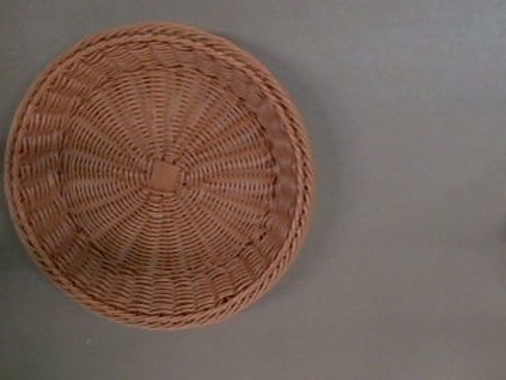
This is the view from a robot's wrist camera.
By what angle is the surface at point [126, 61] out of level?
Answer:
about 56 degrees
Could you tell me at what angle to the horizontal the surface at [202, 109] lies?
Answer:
about 2 degrees
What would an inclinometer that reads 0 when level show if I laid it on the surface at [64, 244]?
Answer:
about 55 degrees
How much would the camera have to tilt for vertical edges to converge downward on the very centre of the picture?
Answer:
about 13 degrees
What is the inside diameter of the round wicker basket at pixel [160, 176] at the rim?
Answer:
about 27 cm
